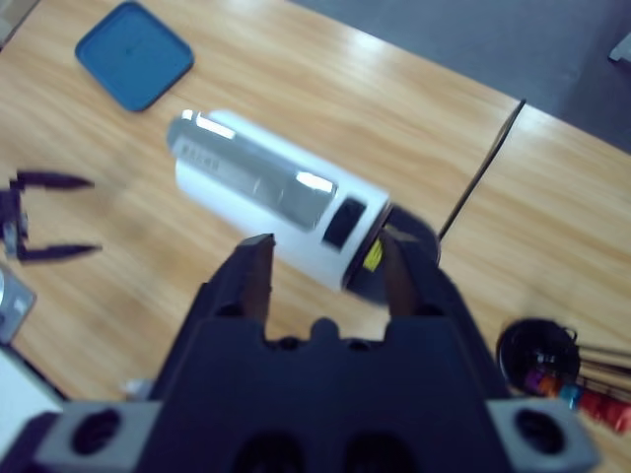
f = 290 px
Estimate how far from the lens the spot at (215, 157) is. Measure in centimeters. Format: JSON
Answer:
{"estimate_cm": 26.2}
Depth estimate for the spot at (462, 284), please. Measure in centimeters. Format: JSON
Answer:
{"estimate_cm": 44.0}
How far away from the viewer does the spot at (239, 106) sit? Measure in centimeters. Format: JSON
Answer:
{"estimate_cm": 52.3}
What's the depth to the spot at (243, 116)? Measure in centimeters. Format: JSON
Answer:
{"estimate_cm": 51.9}
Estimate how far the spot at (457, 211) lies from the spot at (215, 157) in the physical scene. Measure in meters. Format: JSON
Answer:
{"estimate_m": 0.364}
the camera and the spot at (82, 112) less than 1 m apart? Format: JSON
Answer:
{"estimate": true}
